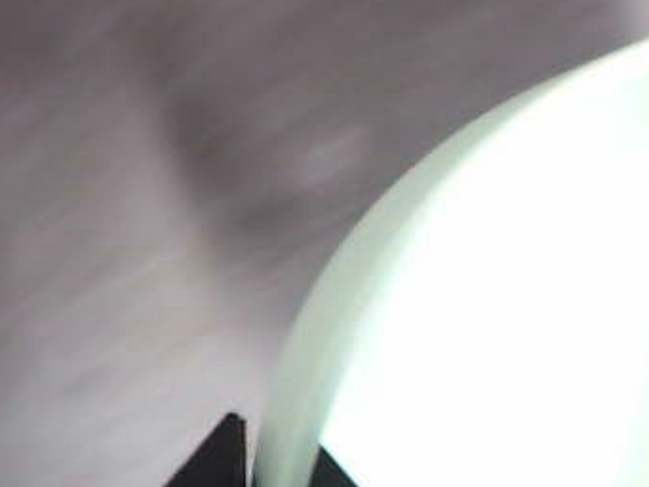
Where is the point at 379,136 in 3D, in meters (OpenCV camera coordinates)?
(0.015, -0.030, 0.245)

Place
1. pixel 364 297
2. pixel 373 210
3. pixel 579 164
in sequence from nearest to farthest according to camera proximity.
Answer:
pixel 364 297
pixel 373 210
pixel 579 164

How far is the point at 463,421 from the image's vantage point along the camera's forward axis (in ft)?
0.546

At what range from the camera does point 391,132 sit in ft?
0.805

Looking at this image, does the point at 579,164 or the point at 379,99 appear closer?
the point at 579,164

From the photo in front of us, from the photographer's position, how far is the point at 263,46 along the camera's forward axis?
23.6 cm

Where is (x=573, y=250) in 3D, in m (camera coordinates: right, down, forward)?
(0.047, 0.001, 0.169)

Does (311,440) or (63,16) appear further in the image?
(63,16)

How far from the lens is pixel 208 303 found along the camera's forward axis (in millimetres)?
235

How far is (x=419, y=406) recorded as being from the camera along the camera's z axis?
6.38 inches

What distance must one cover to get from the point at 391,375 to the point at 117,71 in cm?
11.9

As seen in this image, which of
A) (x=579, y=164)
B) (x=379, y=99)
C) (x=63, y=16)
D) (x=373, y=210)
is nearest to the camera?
(x=373, y=210)

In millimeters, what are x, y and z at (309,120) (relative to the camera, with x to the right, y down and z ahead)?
(-4, -34, 240)

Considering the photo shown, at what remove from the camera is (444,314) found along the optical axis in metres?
0.162

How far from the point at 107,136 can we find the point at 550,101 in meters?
0.145

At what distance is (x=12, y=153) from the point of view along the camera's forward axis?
0.222m

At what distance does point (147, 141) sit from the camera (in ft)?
0.754

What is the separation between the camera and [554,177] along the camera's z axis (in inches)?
6.28

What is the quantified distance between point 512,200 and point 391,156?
0.088 meters

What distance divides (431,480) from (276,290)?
0.088m

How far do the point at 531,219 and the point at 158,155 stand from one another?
10.9 centimetres

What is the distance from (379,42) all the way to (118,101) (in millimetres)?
75

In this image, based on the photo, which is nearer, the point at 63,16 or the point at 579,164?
the point at 579,164
